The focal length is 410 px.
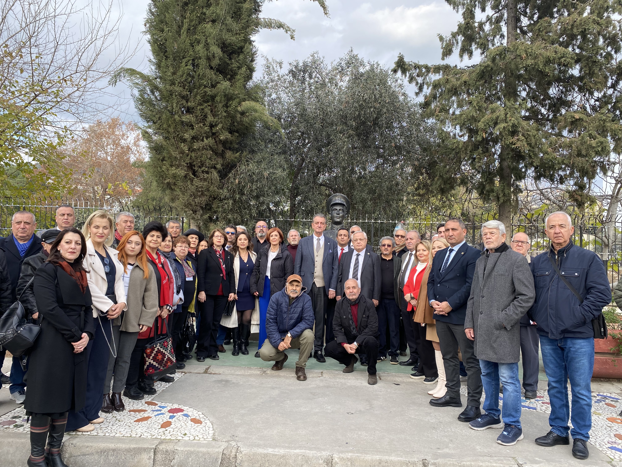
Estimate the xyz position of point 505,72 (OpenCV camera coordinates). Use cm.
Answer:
(613, -506, 1305)

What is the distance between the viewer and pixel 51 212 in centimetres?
1138

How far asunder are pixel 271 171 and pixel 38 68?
22.3ft

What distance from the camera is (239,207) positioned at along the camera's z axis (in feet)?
43.2

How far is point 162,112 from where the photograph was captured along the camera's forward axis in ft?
41.6

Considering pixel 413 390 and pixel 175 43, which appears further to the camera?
pixel 175 43

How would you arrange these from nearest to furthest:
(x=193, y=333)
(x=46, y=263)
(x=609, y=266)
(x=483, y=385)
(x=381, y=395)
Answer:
(x=46, y=263) < (x=483, y=385) < (x=381, y=395) < (x=193, y=333) < (x=609, y=266)

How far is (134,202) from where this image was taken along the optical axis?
18781 millimetres

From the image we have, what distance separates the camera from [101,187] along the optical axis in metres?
25.8

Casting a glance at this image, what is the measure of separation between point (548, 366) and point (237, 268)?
4.57m

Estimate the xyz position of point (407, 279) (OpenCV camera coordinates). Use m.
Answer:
(1.34, 0.64, 5.73)

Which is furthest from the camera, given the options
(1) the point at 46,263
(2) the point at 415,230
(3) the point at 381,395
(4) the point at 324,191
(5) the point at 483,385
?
(4) the point at 324,191

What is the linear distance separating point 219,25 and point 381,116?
573 centimetres

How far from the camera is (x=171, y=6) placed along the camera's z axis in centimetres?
1252

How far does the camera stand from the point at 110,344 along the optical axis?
4066mm

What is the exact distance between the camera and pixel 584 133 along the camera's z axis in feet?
38.9

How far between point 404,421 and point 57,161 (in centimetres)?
789

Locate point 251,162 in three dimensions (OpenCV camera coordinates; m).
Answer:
(-1.89, -2.25, 13.08)

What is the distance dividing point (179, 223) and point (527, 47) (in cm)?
1151

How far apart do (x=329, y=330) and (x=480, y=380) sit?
2.77 metres

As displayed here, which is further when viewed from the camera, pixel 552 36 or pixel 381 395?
pixel 552 36

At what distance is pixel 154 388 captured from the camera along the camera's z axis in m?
4.88

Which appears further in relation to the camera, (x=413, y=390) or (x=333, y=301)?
(x=333, y=301)
